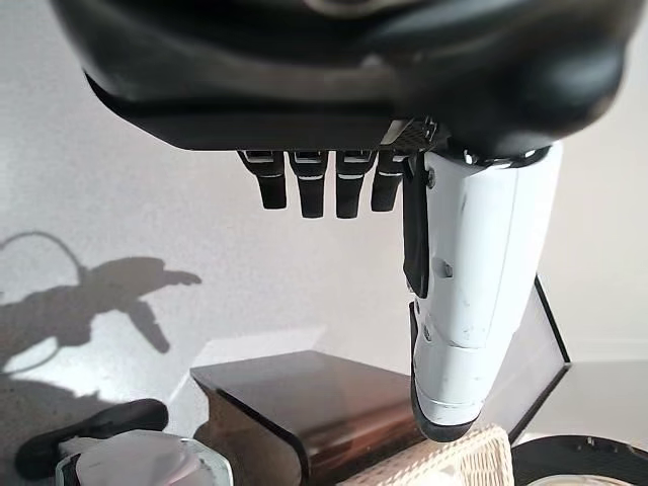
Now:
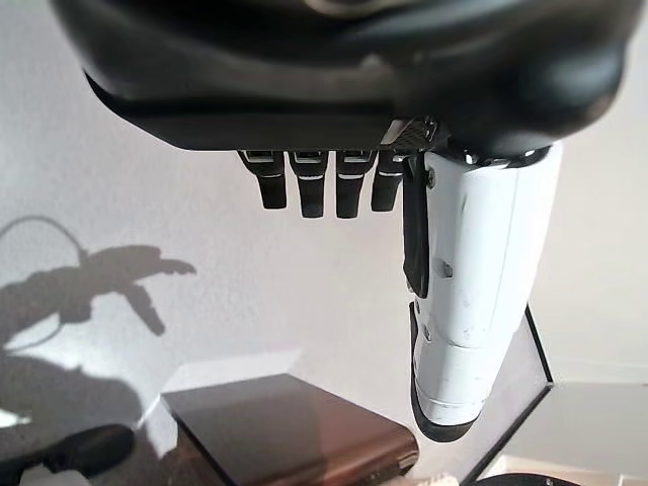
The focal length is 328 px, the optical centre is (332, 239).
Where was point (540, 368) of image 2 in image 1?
[557, 349]
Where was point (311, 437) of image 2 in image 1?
[351, 395]
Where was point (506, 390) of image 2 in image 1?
[525, 370]
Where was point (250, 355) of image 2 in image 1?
[275, 333]
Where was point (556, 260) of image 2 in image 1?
[568, 238]
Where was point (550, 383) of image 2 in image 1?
[567, 363]
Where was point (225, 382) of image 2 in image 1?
[252, 358]
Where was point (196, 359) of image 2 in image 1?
[223, 336]
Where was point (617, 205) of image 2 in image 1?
[628, 177]
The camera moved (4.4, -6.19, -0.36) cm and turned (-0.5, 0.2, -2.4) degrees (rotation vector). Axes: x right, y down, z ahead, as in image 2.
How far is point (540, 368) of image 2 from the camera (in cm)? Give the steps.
In image 1: (557, 349)
Lens distortion: small
With the camera's turn undone = (557, 349) rotated by (0.5, -0.2, 2.4) degrees = (550, 355)
Parallax in y = 355 - 368 = -13 px
Pixels from centre = 355 - 239 = 116 px
Depth = (focal length · move down - pixels from centre · move ahead) / parallax = (328 · (-6.19) - 116 · (-0.36)) / (-13) = (-2030.32 - (-41.76)) / (-13) = -1988.56 / (-13) = 153.0 cm
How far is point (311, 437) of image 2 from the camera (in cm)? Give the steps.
In image 1: (351, 395)
Lens distortion: small
With the camera's turn undone = (351, 395) rotated by (0.5, -0.2, 2.4) degrees = (343, 392)
Parallax in y = 392 - 437 = -45 px
Pixels from centre = 392 - 239 = 153 px
Depth = (focal length · move down - pixels from centre · move ahead) / parallax = (328 · (-6.19) - 153 · (-0.36)) / (-45) = (-2030.32 - (-55.08)) / (-45) = -1975.24 / (-45) = 43.9 cm
